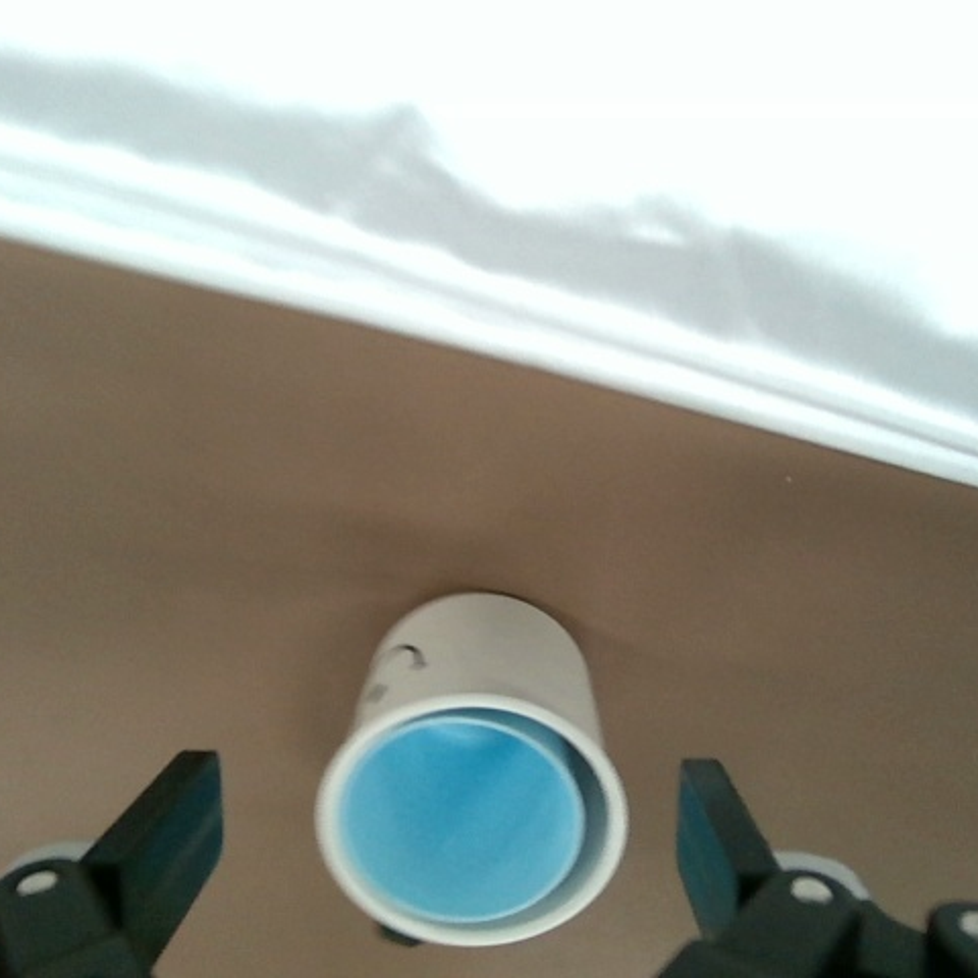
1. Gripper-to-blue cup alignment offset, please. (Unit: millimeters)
About 6 millimetres to the left and 48 millimetres down.
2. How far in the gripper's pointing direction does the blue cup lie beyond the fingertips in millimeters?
The blue cup: 89 millimetres.
